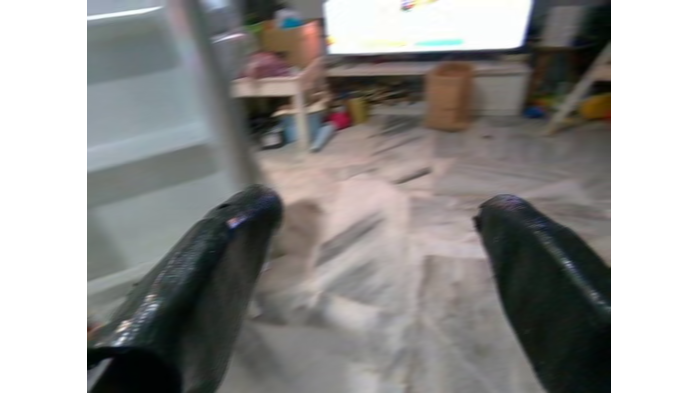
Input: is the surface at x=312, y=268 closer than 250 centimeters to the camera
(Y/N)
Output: Y.
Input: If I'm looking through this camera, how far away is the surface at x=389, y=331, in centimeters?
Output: Around 93.0 centimeters.
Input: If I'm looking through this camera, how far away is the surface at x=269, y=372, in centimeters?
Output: Around 86.0 centimeters.
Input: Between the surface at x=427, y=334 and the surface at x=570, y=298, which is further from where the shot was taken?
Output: The surface at x=427, y=334.
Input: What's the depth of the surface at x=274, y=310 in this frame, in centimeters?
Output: Around 100.7 centimeters.
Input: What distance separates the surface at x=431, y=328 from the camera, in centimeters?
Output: Around 92.8 centimeters.
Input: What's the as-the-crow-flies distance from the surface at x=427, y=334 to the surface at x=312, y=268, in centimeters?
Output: Around 42.6 centimeters.
